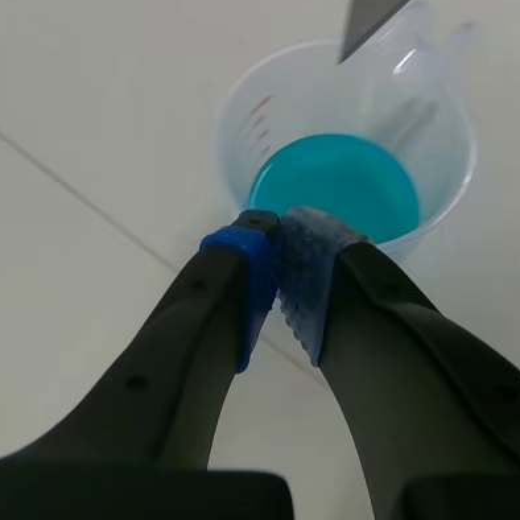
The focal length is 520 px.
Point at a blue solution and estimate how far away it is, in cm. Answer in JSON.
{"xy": [343, 176], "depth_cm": 25.5}
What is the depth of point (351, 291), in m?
0.090
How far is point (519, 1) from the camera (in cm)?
29.7
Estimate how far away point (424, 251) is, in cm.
25.4
